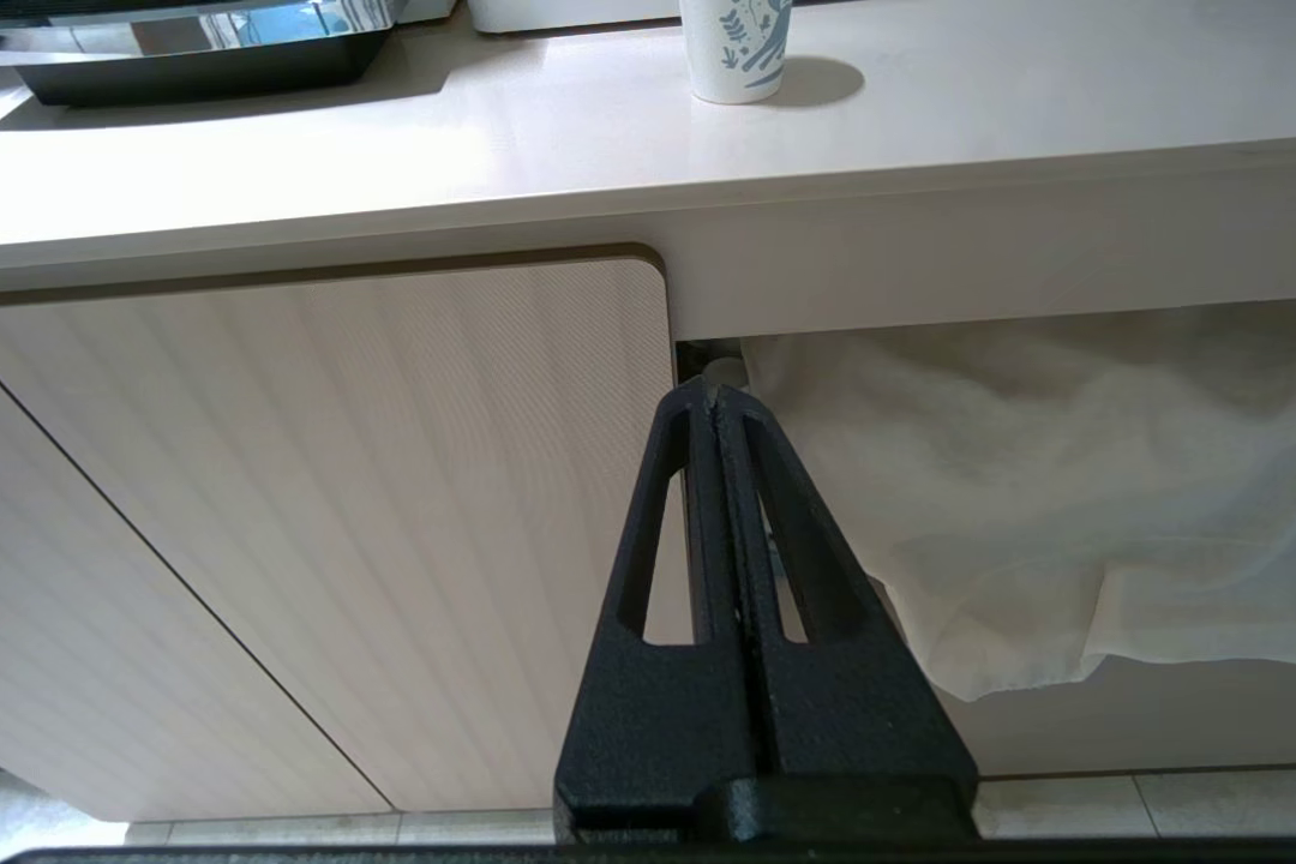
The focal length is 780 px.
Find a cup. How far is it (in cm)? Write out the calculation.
Location: (736, 67)
Edges: (688, 52), (784, 52)
Apparent span = 784 - 688 = 96 px
Physical span ≈ 5.3 cm
Distance from the camera = focal length · physical span / apparent span = 780 · 5.3 / 96 = 43.1 cm
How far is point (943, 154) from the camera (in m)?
0.387
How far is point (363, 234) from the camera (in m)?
0.403
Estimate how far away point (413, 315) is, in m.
0.433
